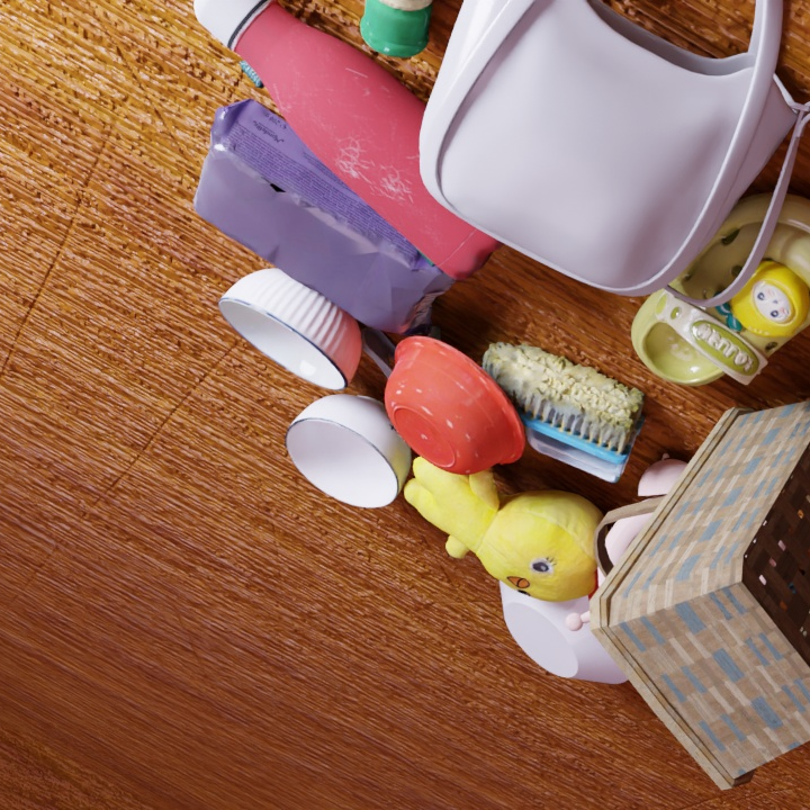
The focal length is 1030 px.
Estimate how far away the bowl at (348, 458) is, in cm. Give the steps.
Opposite edges: (287, 451), (411, 451)
Physical size across the view ≈ 11.2 cm
Size in pixels = 411 - 287 = 124 px
Depth = focal length * physical size / size in pixels = 1030 * 11.2 / 124 = 93.0 cm
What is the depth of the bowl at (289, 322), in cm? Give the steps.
Opposite edges: (232, 285), (356, 370)
Physical size across the view ≈ 12.0 cm
Size in pixels = sqrt((356 - 232)^2 + (370 - 285)^2) = 150 px
Depth = focal length * physical size / size in pixels = 1030 * 12.0 / 150 = 82.4 cm
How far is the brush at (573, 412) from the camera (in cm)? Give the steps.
Opposite edges: (481, 361), (641, 430)
Physical size across the view ≈ 13.6 cm
Size in pixels = sqrt((641 - 481)^2 + (430 - 361)^2) = 174 px
Depth = focal length * physical size / size in pixels = 1030 * 13.6 / 174 = 80.5 cm
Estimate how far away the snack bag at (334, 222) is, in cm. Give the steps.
Opposite edges: (211, 129), (450, 287)
Physical size across the view ≈ 21.0 cm
Size in pixels = sqrt((450 - 211)^2 + (287 - 129)^2) = 287 px
Depth = focal length * physical size / size in pixels = 1030 * 21.0 / 287 = 75.4 cm
